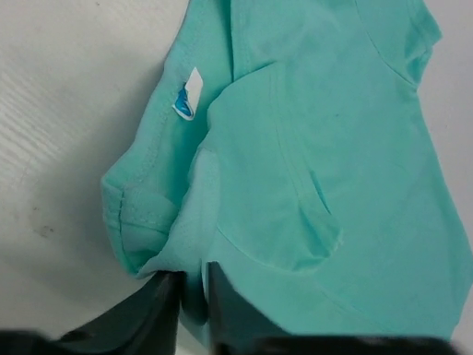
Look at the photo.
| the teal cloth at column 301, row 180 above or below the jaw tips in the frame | Above |
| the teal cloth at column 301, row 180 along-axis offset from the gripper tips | 12.7 centimetres |
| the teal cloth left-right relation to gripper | Right |
